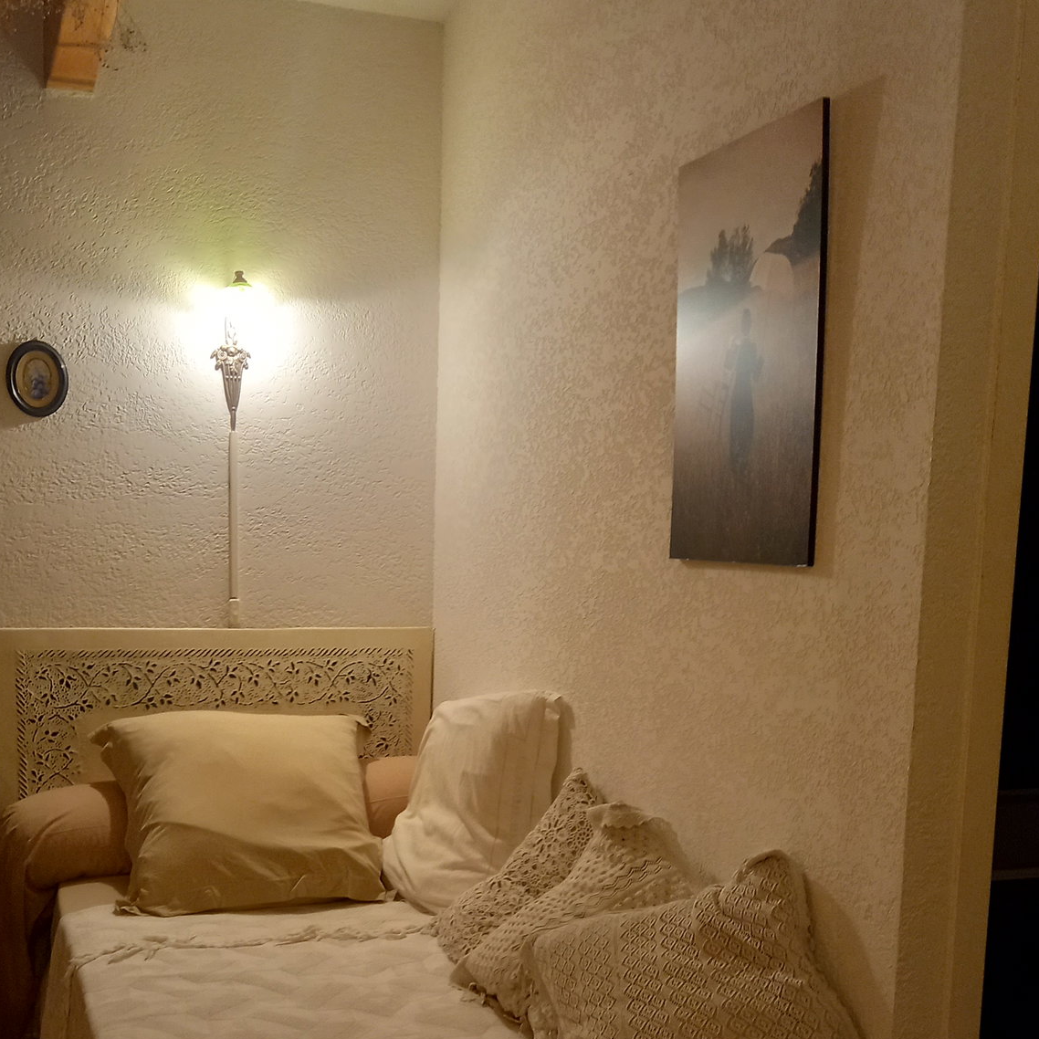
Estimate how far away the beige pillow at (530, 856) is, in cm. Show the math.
Edge pixels: (600, 792), (446, 956)
Actual size ≈ 38.6 cm
Apparent size = √((600 - 446)² + (956 - 792)²) = 225 px
Focal length ≈ 1410 px
Distance = focal length × actual size / apparent size = 1410 × 38.6 / 225 = 241.9 cm
